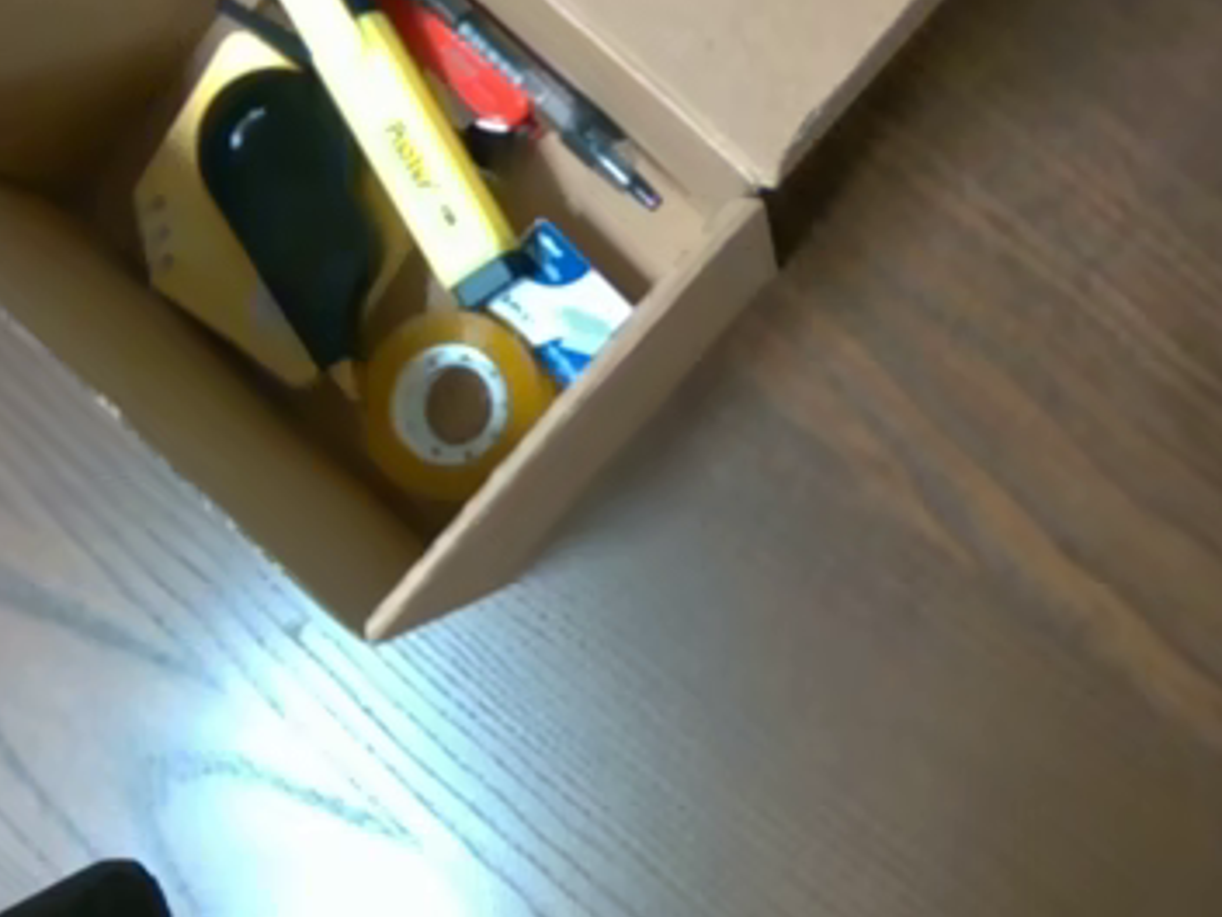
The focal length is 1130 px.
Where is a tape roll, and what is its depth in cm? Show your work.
Pixel: (435, 449)
Opposite edges: (379, 466), (511, 333)
Apparent size = √((511 - 379)² + (466 - 333)²) = 187 px
True size ≈ 5.7 cm
Depth = focal length · true size / apparent size = 1130 · 5.7 / 187 = 34.4 cm
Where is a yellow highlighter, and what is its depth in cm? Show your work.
Pixel: (380, 92)
Opposite edges: (352, 127), (427, 83)
Apparent size = √((427 - 352)² + (127 - 83)²) = 87 px
True size ≈ 2.5 cm
Depth = focal length · true size / apparent size = 1130 · 2.5 / 87 = 32.5 cm
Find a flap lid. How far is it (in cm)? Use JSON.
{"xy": [751, 8], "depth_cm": 23.3}
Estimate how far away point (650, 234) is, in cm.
33.8
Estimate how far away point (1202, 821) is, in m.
0.34
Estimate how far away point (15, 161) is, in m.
0.32
